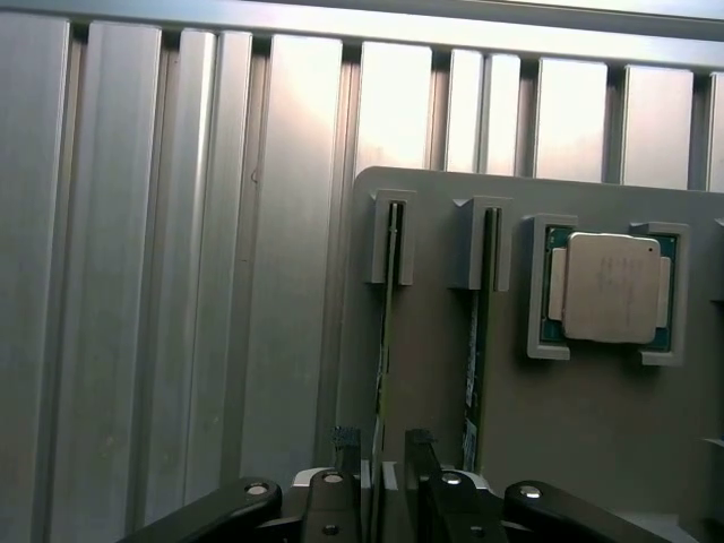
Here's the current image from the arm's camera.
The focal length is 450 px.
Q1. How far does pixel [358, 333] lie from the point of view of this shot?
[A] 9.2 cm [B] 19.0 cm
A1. B

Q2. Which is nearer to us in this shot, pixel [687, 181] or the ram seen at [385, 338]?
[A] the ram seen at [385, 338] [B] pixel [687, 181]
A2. A

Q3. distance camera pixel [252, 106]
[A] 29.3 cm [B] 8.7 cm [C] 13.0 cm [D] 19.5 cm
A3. D

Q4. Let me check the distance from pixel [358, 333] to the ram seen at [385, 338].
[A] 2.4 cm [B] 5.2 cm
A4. A

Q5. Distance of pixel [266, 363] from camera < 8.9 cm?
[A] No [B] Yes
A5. A

